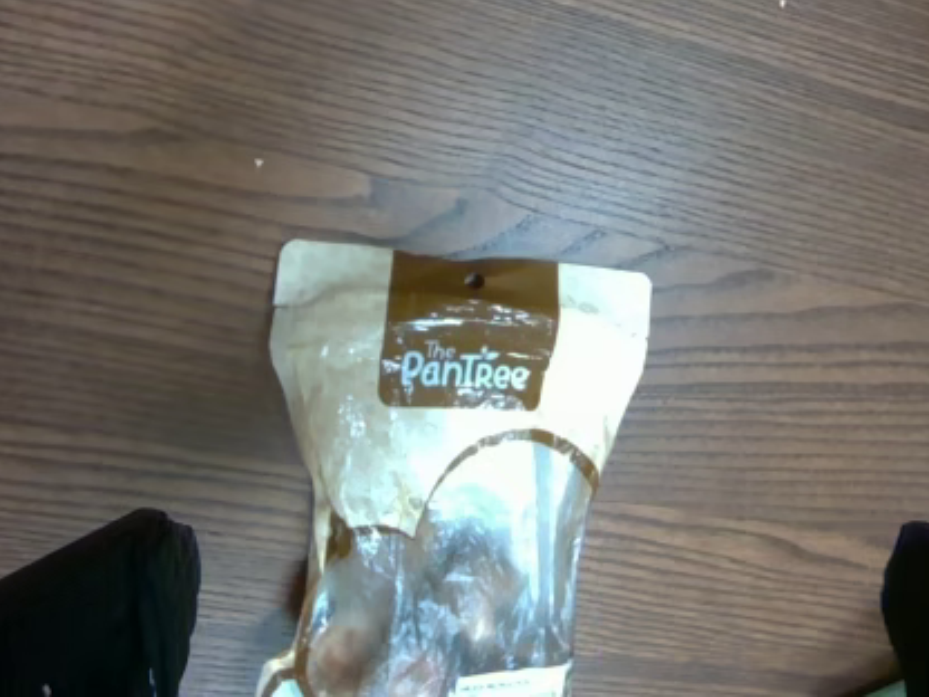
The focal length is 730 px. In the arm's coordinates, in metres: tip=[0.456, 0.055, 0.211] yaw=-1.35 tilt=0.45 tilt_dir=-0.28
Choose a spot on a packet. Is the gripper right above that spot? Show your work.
Packet: at (458, 365)
Spot straight below the gripper: (417, 351)
Gap right in the picture ≈ 0.017 m
Gap up in the picture ≈ -0.006 m
Picture right, in the arm's axes = (cos(yaw), sin(yaw)) = (cos(-1.35), sin(-1.35)) = (0.219, -0.976)
Picture up, in the arm's axes = (-sin(yaw), cos(yaw)) = (0.976, 0.219)
Move = gap right × picture right + gap up × picture up = 0.017 × (0.219, -0.976) + (-0.006) × (0.976, 0.219) = (-0.002, -0.018) m
Target = tip + move = (0.456, 0.055) + (-0.002, -0.018) = (0.454, 0.037) m
Length of the move = √((-0.002)² + (-0.018)²) = 0.018 m
Lined up (within 0.02 m)? 0.018 < 0.02, so yes
